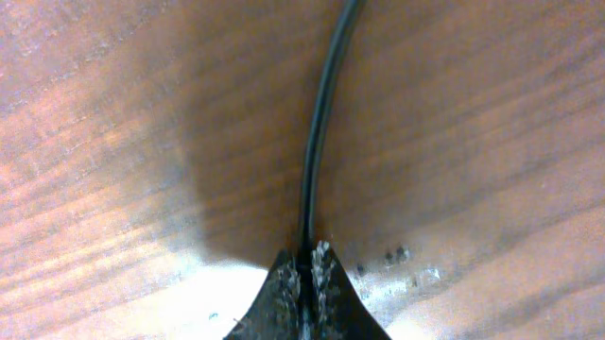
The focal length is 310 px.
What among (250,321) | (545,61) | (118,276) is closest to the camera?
(250,321)

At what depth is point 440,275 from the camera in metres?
0.099

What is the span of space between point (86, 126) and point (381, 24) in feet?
0.294

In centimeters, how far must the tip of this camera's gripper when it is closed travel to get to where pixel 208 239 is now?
3.2

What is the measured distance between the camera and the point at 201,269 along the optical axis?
101 mm

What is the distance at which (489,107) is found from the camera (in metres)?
0.086

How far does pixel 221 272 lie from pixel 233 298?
0.035ft

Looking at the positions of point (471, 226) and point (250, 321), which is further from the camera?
point (471, 226)

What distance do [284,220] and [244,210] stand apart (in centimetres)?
1.3

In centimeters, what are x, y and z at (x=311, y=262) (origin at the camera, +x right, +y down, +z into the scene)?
(0.3, 2.8, 9.1)

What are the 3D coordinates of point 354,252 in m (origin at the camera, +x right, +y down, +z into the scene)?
(0.018, 0.027, 0.098)

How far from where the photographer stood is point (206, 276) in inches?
4.00

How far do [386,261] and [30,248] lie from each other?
0.117 metres

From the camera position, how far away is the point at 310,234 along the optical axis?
0.096 metres

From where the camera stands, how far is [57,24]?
0.084 m

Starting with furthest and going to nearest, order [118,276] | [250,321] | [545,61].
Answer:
[118,276], [545,61], [250,321]

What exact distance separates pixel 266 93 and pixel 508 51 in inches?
2.63

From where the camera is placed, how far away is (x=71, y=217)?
3.86 inches

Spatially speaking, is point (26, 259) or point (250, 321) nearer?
point (250, 321)

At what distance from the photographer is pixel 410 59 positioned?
0.083 m

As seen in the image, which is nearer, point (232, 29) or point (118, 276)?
point (232, 29)

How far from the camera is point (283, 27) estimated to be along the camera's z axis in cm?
8.2

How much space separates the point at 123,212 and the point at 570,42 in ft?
0.452

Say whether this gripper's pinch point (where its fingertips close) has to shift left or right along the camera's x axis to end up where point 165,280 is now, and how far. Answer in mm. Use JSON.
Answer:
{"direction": "left", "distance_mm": 45}

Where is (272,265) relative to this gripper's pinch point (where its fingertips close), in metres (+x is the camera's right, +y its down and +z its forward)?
(-0.008, -0.004, 0.003)

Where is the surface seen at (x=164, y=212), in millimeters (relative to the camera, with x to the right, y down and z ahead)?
(-43, 14, 97)

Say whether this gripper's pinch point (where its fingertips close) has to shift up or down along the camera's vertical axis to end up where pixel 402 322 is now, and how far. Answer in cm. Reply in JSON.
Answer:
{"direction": "down", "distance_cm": 1.7}
